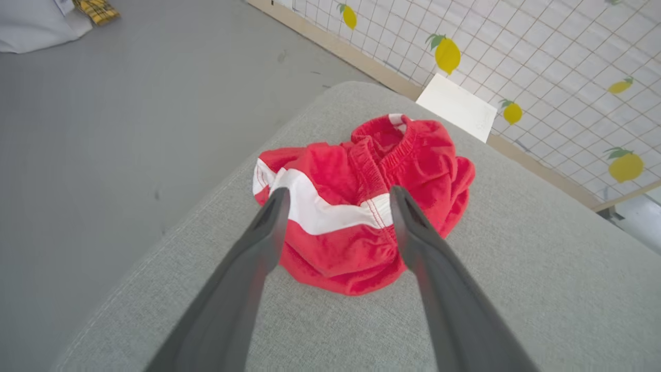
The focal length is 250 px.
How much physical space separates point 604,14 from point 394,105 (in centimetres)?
56.0

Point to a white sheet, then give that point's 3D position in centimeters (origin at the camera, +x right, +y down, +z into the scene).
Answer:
(454, 105), at (36.6, -20.6, 73.3)

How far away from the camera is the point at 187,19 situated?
3.073 ft

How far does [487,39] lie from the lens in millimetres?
652

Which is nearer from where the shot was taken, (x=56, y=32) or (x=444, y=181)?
(x=444, y=181)

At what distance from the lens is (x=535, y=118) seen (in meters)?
0.714

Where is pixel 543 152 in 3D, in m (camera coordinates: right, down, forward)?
(0.666, -0.074, 0.764)

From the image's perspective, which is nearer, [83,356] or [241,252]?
[241,252]

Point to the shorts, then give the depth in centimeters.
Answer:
(362,206), 18.8 centimeters

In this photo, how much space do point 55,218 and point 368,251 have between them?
0.719m

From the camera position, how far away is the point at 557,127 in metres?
0.696

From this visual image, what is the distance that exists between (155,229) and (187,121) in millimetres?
314

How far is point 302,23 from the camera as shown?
3.080 feet

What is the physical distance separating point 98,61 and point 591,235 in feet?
4.043

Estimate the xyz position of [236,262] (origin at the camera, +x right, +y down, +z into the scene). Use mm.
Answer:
(-26, 24, 71)

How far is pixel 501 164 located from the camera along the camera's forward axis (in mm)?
335

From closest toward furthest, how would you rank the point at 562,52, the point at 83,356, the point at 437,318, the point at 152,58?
the point at 437,318 < the point at 83,356 < the point at 562,52 < the point at 152,58

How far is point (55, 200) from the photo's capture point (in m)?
0.542

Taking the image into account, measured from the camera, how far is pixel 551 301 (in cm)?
23.9
